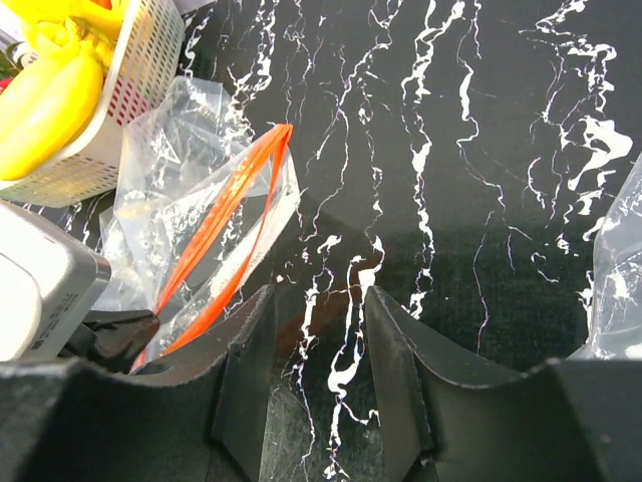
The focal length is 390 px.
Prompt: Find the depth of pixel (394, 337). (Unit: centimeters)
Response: 9.5 centimeters

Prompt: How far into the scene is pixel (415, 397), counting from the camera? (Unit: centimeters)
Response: 7.3 centimeters

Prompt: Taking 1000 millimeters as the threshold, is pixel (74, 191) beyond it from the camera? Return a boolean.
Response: false

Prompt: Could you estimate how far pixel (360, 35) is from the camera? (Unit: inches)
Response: 16.2 inches

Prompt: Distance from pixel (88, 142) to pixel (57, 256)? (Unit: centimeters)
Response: 31.8 centimeters

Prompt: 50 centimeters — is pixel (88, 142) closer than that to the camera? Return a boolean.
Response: true

